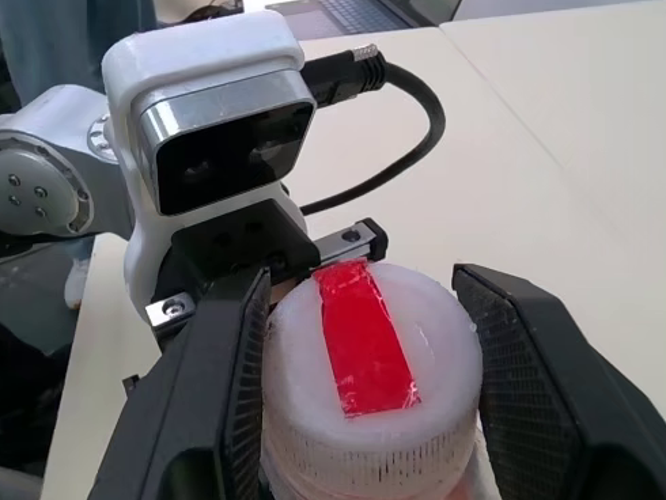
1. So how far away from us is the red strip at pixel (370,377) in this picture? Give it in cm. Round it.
8 cm
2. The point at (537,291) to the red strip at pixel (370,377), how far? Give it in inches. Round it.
1 in
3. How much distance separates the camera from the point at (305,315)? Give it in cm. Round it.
9 cm
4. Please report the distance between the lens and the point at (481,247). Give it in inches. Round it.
15 in
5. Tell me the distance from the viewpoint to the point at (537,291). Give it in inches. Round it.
3 in
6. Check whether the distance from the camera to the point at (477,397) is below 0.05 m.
no
